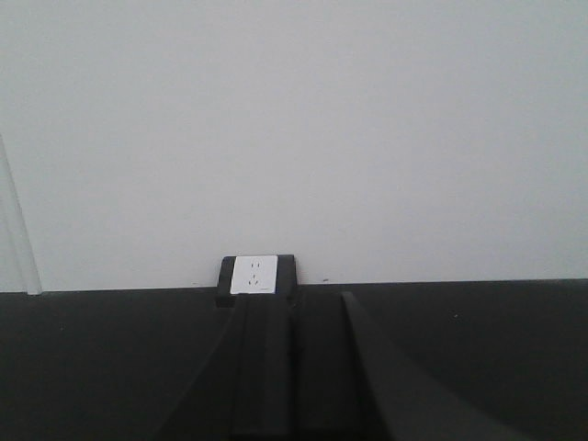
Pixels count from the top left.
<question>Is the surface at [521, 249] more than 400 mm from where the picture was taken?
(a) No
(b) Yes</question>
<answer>b</answer>
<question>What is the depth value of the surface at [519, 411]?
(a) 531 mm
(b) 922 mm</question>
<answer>a</answer>
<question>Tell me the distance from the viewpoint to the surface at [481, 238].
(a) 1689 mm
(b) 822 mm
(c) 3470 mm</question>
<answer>b</answer>
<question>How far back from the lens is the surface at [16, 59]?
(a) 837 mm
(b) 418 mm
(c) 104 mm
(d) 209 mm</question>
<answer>a</answer>
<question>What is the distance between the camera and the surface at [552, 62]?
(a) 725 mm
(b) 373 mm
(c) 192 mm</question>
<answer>a</answer>
